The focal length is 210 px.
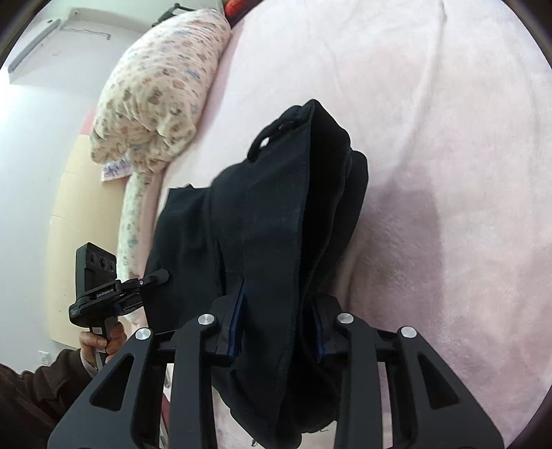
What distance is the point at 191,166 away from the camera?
1.516ft

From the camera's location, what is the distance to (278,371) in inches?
3.04

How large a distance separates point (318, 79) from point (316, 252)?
21.4cm

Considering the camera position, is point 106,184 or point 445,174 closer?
point 445,174

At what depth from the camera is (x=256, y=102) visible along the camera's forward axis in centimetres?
30.0

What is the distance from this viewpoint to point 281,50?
286 millimetres

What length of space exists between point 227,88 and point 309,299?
49.9cm

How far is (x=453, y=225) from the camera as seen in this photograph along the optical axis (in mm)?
97

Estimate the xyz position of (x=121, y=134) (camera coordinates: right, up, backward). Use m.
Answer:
(-0.442, 0.258, -0.447)

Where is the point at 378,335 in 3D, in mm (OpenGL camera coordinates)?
(41, -44, -68)

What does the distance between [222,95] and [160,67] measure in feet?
0.636

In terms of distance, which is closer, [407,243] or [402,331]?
[402,331]

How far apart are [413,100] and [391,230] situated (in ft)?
0.362

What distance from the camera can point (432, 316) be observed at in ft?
0.313

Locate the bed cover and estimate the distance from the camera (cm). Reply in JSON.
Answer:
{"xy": [449, 138], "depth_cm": 10.2}

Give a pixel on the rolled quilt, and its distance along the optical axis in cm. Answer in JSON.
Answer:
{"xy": [162, 90], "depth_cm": 36.5}

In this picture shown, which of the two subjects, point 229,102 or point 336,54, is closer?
point 336,54

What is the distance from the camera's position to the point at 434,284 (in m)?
0.100

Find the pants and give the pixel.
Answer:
(276,221)

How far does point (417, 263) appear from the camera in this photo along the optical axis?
112mm
